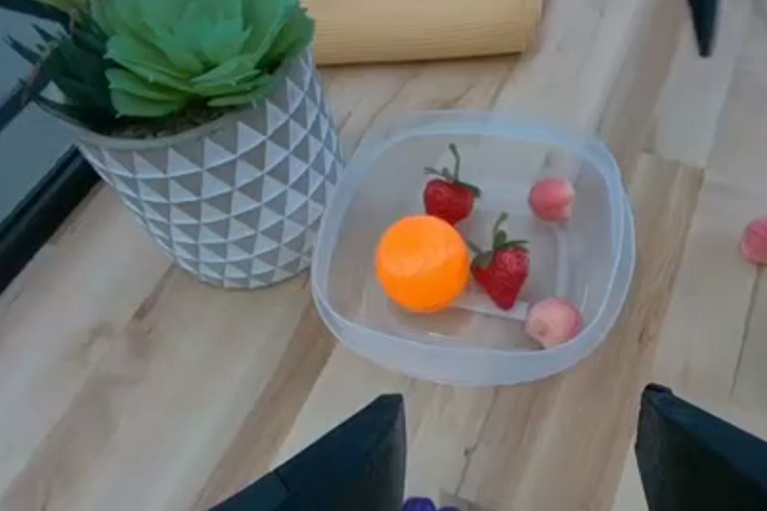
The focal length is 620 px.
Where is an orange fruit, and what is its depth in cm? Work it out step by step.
Location: (421, 247)
Edge pixels: (388, 229), (456, 296)
Size in the image = √((456 - 388)² + (296 - 229)²) = 95 px
Actual size ≈ 5.3 cm
Distance from the camera = focal length × actual size / size in the image = 620 × 5.3 / 95 = 34.6 cm
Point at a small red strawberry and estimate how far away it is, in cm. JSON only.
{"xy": [450, 196], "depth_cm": 37.6}
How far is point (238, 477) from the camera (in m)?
0.332
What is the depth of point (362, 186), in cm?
39.0
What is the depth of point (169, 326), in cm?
38.2
